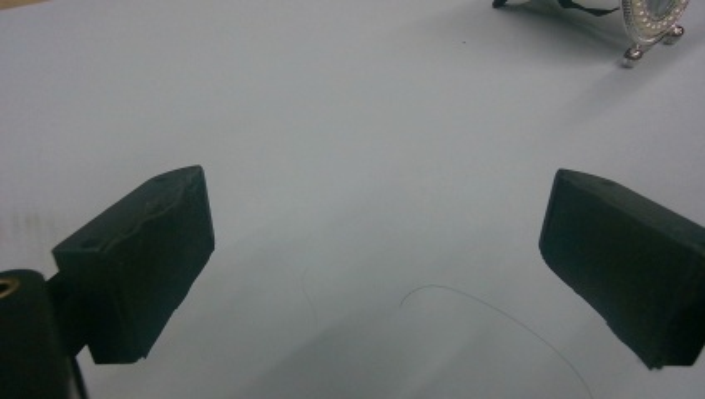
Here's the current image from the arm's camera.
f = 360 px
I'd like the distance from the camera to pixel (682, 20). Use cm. 30 centimeters.
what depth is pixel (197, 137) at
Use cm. 19 centimeters.
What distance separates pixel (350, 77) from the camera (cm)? 23 centimeters.
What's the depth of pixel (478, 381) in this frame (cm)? 11 centimeters.
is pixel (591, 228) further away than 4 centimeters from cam Yes.
